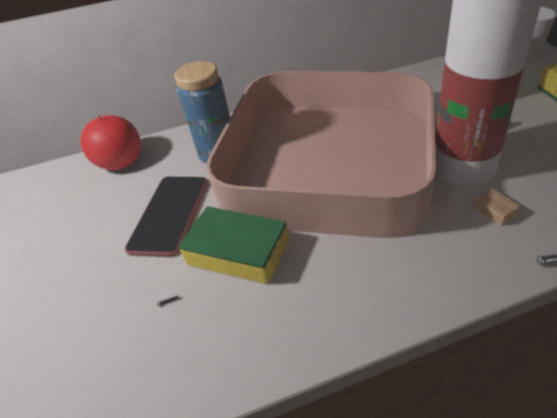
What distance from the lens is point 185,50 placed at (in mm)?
1020

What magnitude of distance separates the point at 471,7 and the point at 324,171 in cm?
27.8

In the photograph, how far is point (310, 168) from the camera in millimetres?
646

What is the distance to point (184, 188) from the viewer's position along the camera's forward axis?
64.0cm

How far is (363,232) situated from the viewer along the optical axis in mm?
538

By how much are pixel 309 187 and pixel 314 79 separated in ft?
0.690

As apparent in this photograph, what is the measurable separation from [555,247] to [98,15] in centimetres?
91.1

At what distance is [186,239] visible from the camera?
0.530 metres

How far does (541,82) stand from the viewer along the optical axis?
712 millimetres

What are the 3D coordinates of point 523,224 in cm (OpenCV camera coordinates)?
(29.5, 1.9, 52.2)

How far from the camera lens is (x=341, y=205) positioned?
514 millimetres

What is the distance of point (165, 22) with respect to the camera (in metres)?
0.971

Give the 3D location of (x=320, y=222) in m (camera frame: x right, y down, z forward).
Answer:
(0.051, 0.016, 0.542)

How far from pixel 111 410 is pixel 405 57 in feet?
3.611

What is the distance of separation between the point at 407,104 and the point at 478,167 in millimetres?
195

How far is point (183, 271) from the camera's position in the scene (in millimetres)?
541

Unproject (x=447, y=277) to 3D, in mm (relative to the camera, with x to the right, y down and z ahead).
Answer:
(187, 76, 483)

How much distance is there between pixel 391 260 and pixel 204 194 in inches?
10.96
